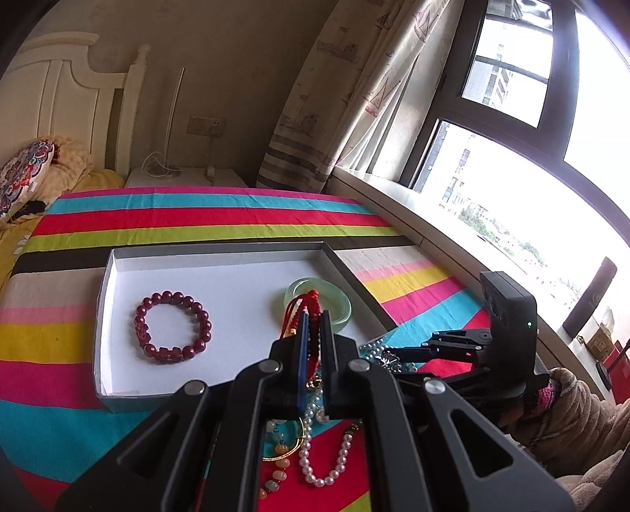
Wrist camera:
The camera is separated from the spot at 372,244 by 49.1 centimeters.
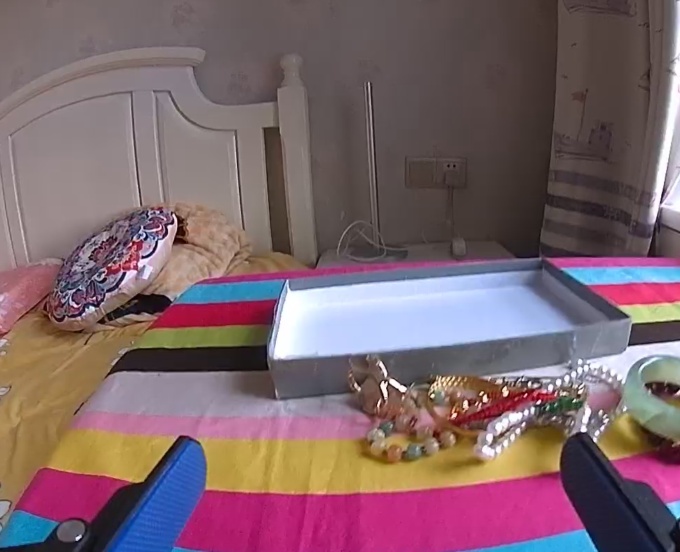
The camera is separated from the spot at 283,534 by 17.9 centimeters.
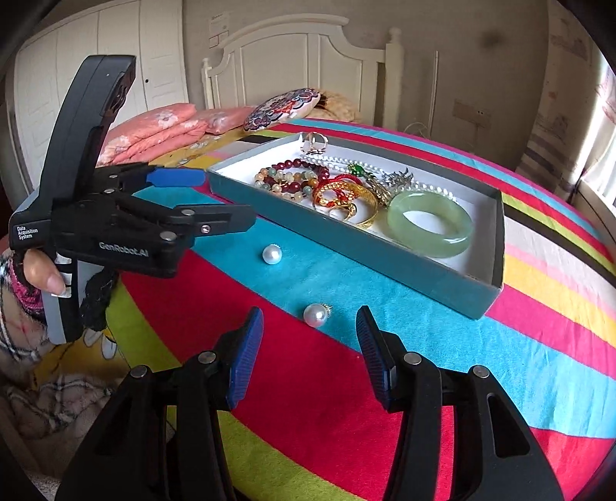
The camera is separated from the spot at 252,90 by 124.7 centimeters.
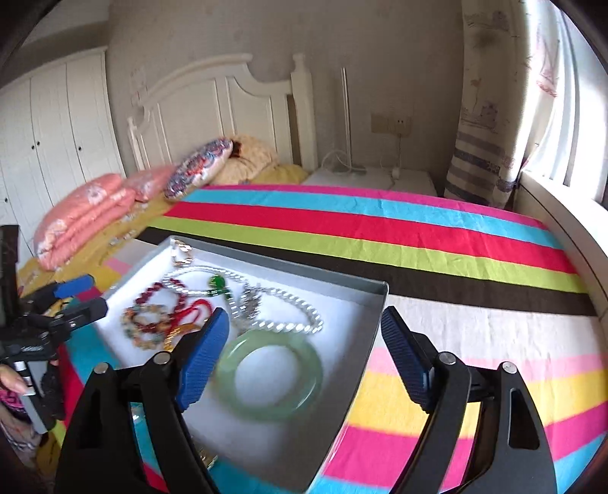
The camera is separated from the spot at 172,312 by 20.7 centimeters.
